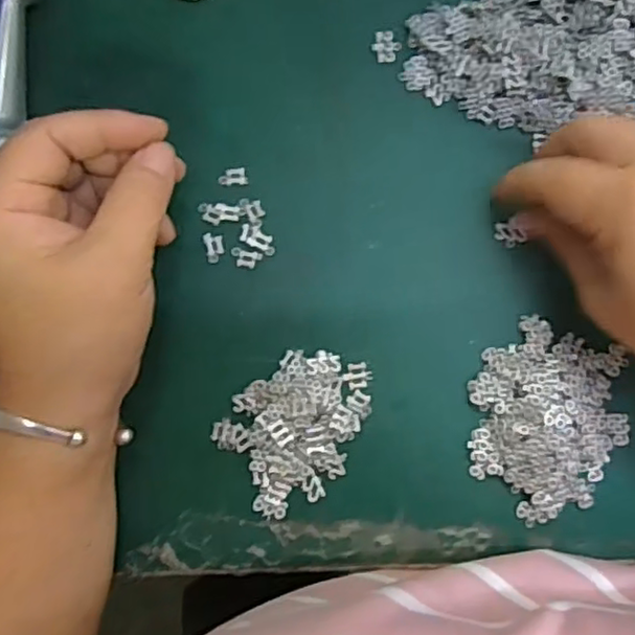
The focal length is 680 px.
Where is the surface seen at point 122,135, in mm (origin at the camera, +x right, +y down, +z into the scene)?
(-71, -68, 259)

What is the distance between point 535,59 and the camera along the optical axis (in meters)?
0.284

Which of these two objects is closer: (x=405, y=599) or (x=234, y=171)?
(x=405, y=599)

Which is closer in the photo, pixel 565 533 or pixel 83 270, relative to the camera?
pixel 83 270

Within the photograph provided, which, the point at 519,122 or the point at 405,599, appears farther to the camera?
the point at 519,122

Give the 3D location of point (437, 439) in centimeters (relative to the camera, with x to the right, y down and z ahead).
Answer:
(5.4, 5.4, 30.0)

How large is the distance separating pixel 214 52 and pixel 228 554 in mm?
220

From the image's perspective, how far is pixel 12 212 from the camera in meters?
0.237

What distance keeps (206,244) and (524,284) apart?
0.143 metres

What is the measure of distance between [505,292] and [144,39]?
7.74 inches

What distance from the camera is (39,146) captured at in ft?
0.797

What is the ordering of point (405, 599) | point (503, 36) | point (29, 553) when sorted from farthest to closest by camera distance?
point (503, 36)
point (29, 553)
point (405, 599)

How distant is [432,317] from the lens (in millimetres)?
302

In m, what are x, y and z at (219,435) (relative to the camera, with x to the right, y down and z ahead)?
(-0.041, 0.050, 0.301)

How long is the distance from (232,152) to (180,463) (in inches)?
5.43

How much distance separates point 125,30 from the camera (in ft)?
1.003

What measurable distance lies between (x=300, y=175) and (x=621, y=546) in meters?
0.219

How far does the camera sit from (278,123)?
1.000 feet

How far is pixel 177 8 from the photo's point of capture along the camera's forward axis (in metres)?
0.306

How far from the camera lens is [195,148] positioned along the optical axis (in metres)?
0.306

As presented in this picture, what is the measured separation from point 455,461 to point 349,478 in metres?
0.047

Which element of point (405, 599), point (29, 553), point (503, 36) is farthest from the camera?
point (503, 36)

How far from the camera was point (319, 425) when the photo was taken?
296mm
